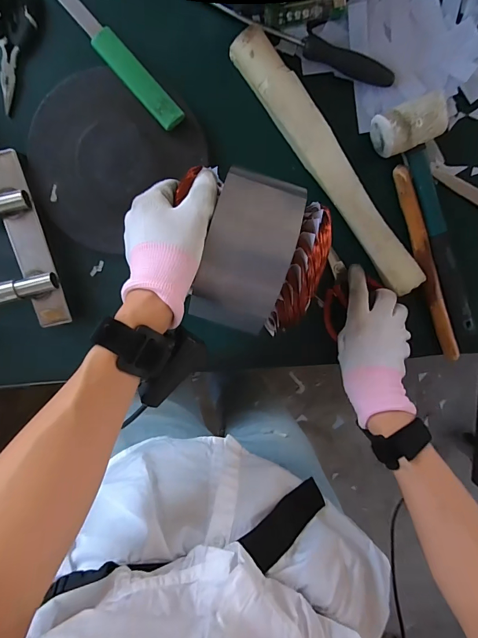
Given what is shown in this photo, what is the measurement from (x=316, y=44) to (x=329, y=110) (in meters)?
0.065

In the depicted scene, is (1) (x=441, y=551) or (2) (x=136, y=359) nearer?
(2) (x=136, y=359)

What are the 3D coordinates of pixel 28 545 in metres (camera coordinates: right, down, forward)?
(-0.122, 0.131, 0.210)

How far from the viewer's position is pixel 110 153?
1.326ft

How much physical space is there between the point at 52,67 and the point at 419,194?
0.431 m

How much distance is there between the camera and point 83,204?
41.6 centimetres

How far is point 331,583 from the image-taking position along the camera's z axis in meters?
0.311

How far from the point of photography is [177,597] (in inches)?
9.56

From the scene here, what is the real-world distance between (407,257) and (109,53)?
1.296ft

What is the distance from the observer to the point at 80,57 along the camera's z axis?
1.265ft

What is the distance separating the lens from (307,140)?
0.394 m

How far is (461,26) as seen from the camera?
1.282 feet

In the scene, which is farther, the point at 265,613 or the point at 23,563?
the point at 265,613

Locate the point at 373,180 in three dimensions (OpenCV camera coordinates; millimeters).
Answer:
(161, -166, 433)

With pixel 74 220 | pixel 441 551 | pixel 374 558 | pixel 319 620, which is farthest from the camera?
pixel 74 220

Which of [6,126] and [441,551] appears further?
[6,126]

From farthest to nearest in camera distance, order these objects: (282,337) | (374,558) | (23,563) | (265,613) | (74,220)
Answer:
(282,337) > (74,220) > (374,558) > (265,613) > (23,563)

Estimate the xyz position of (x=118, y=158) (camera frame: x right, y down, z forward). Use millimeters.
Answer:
(-134, -178, 404)

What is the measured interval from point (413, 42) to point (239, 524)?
521 mm

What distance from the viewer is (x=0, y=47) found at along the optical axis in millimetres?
391

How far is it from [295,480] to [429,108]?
0.412 m

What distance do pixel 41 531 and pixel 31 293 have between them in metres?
0.272

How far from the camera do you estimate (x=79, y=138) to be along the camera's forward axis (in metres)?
0.405
